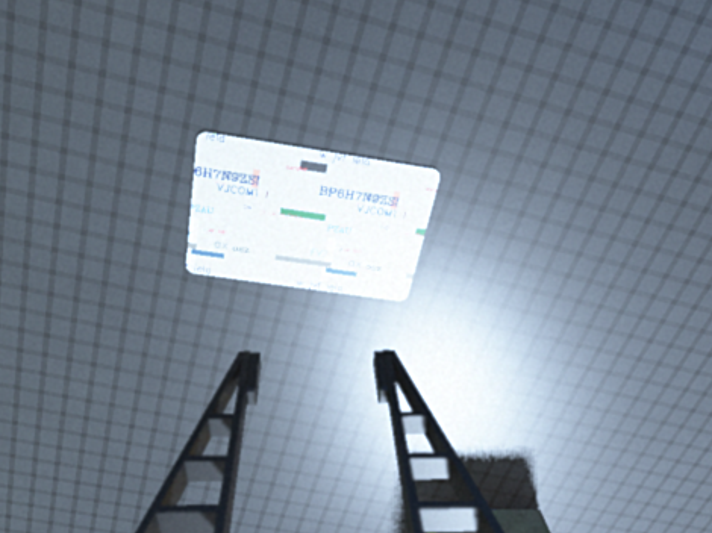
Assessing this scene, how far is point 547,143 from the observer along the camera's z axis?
22.1cm

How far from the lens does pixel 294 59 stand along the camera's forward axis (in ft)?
0.657

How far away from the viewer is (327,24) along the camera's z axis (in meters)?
0.197

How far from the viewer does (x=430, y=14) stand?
0.651ft

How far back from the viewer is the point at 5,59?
7.52 inches

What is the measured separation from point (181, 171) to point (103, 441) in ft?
0.426

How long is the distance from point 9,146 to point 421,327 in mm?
165

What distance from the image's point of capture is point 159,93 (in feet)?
0.657

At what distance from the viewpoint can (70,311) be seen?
23.2 centimetres

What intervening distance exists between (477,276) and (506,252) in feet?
0.047

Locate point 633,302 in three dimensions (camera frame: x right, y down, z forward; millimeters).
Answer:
(112, 15, 254)

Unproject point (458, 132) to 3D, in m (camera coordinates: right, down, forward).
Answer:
(0.035, -0.046, 0.216)

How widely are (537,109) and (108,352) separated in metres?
0.186

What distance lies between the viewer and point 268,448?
27.2 centimetres
